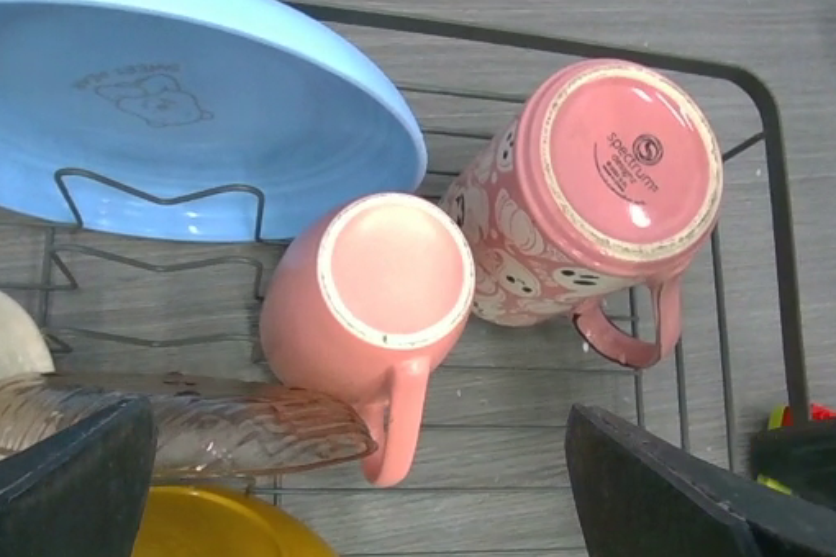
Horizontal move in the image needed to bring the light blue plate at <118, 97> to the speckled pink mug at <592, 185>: right.
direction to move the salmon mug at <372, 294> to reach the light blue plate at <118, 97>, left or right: left
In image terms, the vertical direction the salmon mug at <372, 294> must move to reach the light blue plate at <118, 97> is up.
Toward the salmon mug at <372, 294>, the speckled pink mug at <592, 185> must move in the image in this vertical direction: down.
